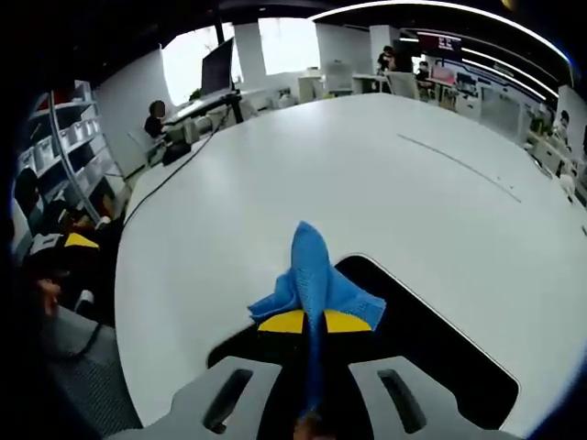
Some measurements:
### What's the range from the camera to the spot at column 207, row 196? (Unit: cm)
26.1 centimetres

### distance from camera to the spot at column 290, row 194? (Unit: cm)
23.5 centimetres

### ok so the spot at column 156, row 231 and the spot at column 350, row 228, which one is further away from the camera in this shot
The spot at column 156, row 231

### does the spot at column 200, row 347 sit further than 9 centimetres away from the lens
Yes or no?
Yes

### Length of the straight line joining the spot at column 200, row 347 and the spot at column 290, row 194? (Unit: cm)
19.2 centimetres

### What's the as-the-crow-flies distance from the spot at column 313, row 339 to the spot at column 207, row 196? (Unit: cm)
24.9 centimetres

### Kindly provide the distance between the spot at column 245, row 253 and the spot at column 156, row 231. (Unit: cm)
16.9 centimetres

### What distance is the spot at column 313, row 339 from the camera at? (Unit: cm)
9.0 centimetres

